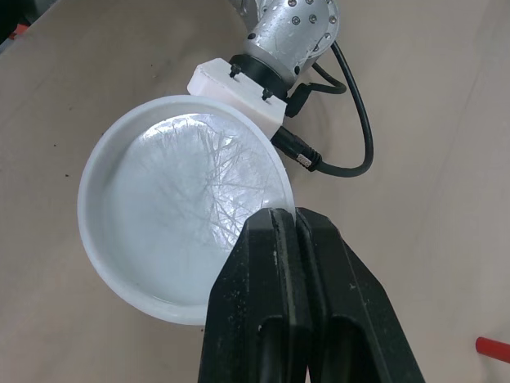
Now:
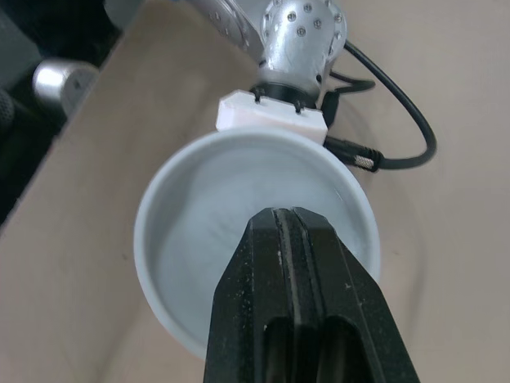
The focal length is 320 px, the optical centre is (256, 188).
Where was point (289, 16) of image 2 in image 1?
[290, 0]
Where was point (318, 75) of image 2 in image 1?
[297, 67]
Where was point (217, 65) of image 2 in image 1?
[210, 15]
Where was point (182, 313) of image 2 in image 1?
[116, 249]
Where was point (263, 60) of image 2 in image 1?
[253, 33]
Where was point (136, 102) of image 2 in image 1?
[116, 24]
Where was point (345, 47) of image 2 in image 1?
[331, 46]
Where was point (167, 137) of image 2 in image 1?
[139, 72]
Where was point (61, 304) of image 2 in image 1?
out of view
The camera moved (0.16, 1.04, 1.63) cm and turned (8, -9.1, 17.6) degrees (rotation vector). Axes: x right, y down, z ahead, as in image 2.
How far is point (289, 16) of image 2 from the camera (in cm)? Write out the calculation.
Same point in image 1: (290, 0)
Lens distortion: small
With the camera's turn undone = (290, 0) rotated by (-8, 9.1, -17.6) degrees = (288, 44)
Parallax in y = 44 − 16 = 28 px
Pixels from centre = 44 − 188 = -144 px
Depth = (focal length × move down − pixels from centre × move ahead) ÷ parallax = (320 × 1.04 − (-144) × 1.63) ÷ 28 = (332.8 − (-234.72)) ÷ 28 = 567.52 ÷ 28 = 20.3 cm
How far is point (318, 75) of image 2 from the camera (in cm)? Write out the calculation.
Same point in image 1: (297, 67)
Lens distortion: small
With the camera's turn undone = (297, 67) rotated by (-8, 9.1, -17.6) degrees = (315, 99)
Parallax in y = 99 − 75 = 24 px
Pixels from centre = 99 − 188 = -89 px
Depth = (focal length × move down − pixels from centre × move ahead) ÷ parallax = (320 × 1.04 − (-89) × 1.63) ÷ 24 = (332.8 − (-145.07)) ÷ 24 = 477.87 ÷ 24 = 19.9 cm
